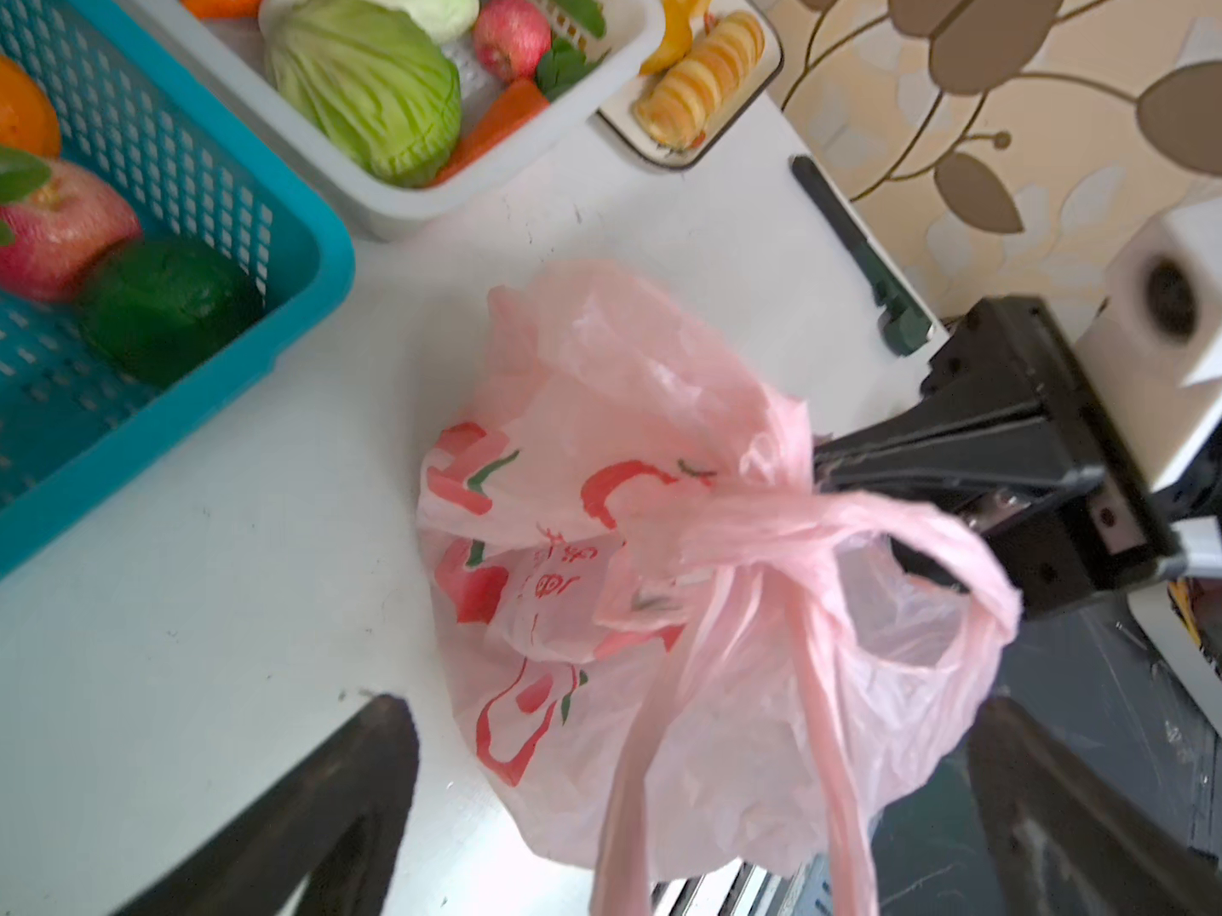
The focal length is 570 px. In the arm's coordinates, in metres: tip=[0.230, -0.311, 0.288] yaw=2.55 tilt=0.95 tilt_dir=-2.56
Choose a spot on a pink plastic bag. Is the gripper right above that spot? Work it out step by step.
Pink plastic bag: pixel (710, 679)
Going straight down, the gripper lands at: (456, 676)
Error right in the picture ≈ 0.023 m
Error up in the picture ≈ 0.006 m
Picture right, in the arm's axes = (cos(yaw), sin(yaw)) = (cos(2.55), sin(2.55)) = (-0.830, 0.558)
Picture up, in the arm's axes = (-sin(yaw), cos(yaw)) = (-0.558, -0.830)
Move = error right × picture right + error up × picture up = 0.023 × (-0.830, 0.558) + 0.006 × (-0.558, -0.830) = (-0.022, 0.008) m
Goal = tip + move = (0.230, -0.311) + (-0.022, 0.008) = (0.208, -0.303) m
Length of the move = √((-0.022)² + 0.008²) = 0.023 m
Lined up (within 0.02 m)? 0.023 ≥ 0.02, so no
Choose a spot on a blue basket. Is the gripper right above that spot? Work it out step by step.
Blue basket: pixel (18, 432)
Going straight down, the gripper lands at: (456, 676)
Error right in the picture ≈ -0.204 m
Error up in the picture ≈ 0.101 m
Picture right, in the arm's axes = (cos(yaw), sin(yaw)) = (cos(2.55), sin(2.55)) = (-0.830, 0.558)
Picture up, in the arm's axes = (-sin(yaw), cos(yaw)) = (-0.558, -0.830)
Move = error right × picture right + error up × picture up = -0.204 × (-0.830, 0.558) + 0.101 × (-0.558, -0.830) = (0.113, -0.198) m
Goal = tip + move = (0.230, -0.311) + (0.113, -0.198) = (0.343, -0.509) m
Length of the move = √(0.113² + (-0.198)²) = 0.228 m
Lined up (within 0.02 m)? 0.228 ≥ 0.02, so no
